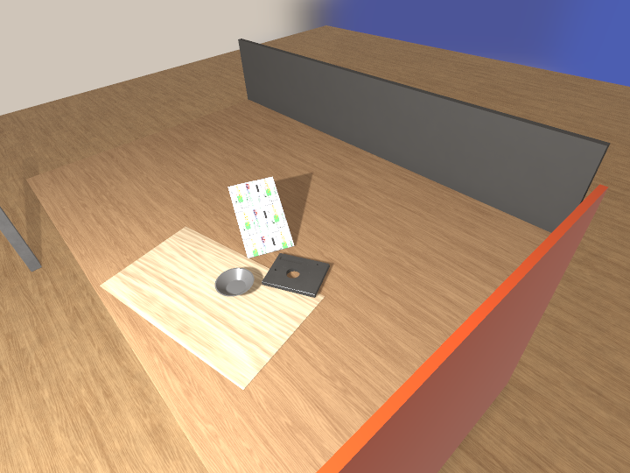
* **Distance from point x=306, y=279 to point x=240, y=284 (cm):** 17.4
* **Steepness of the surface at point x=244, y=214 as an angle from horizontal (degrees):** 33
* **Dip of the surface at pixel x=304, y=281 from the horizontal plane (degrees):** 0
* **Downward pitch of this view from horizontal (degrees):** 40
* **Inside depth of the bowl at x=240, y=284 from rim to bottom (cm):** 2.0
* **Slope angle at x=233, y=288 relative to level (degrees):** 1
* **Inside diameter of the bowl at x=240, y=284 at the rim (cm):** 9.3
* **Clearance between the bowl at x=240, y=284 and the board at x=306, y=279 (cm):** 2.2
